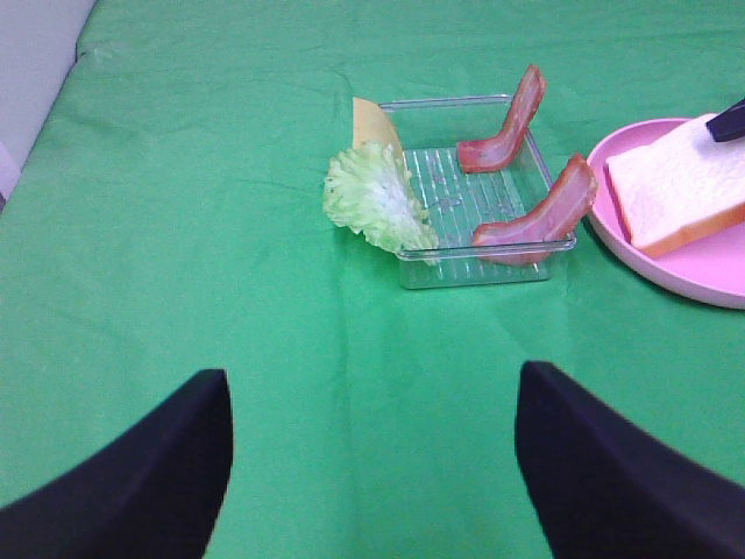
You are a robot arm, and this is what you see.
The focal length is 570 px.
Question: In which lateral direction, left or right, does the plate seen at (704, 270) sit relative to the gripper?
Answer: right

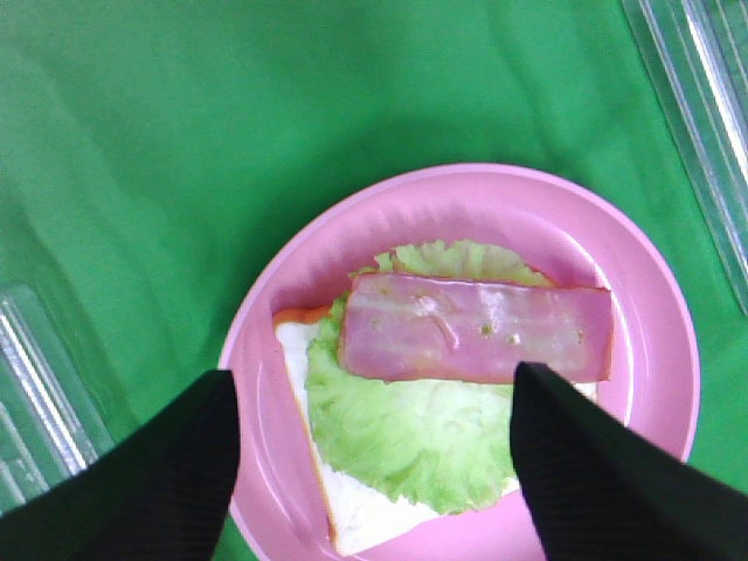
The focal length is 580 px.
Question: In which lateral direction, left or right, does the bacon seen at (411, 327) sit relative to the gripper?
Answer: right

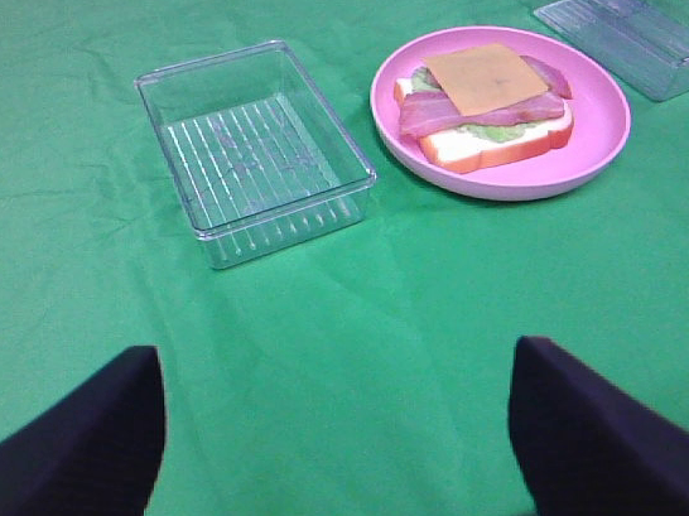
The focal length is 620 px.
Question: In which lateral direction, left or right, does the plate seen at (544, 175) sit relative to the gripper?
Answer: right

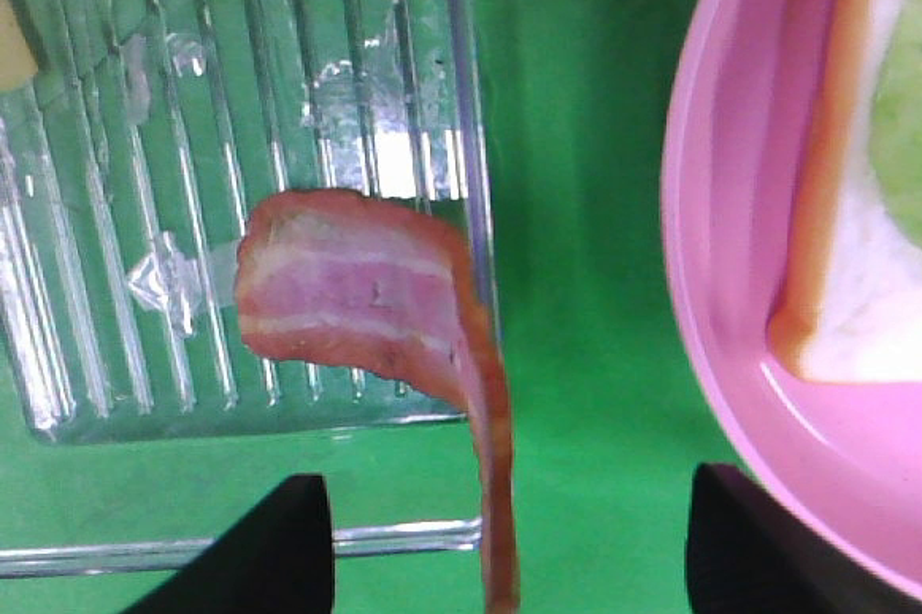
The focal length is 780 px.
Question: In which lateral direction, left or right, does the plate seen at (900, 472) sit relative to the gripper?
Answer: right

